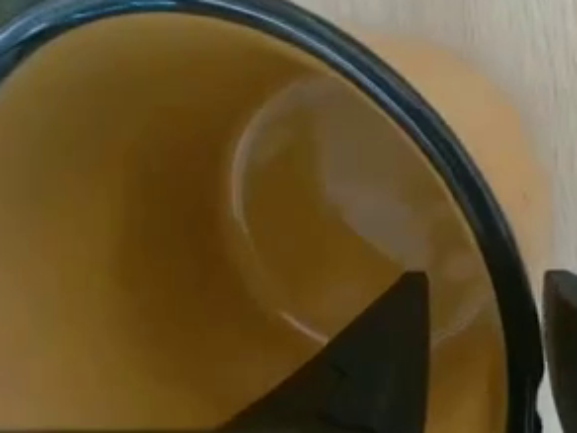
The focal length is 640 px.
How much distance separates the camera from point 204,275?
0.183 metres

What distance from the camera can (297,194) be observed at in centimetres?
18.8

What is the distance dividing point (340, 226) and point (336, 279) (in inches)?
0.61

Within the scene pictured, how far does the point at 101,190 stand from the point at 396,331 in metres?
0.094

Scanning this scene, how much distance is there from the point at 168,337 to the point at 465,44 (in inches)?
5.12

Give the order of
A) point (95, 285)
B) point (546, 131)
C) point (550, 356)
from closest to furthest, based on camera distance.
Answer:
1. point (550, 356)
2. point (95, 285)
3. point (546, 131)

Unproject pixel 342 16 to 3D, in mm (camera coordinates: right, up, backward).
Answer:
(20, 71, -226)

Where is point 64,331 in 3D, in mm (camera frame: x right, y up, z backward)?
(-46, -24, -151)

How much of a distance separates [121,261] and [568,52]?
0.480 ft

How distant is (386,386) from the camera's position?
6.7 cm

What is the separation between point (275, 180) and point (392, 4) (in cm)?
7.9

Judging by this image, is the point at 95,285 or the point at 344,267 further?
the point at 344,267

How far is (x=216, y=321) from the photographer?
180 mm

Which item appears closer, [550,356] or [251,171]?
[550,356]

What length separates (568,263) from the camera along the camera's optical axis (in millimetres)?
211

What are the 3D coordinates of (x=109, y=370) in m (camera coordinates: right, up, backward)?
(-0.038, -0.034, -0.156)

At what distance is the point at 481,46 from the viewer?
20.6 cm

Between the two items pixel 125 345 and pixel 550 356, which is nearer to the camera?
pixel 550 356

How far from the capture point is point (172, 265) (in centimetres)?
17.6

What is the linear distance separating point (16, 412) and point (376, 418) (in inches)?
3.87

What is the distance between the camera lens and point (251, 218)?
0.191m

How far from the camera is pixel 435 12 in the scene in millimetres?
210

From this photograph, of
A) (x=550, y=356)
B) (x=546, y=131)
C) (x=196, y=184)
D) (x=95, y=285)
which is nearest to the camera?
(x=550, y=356)
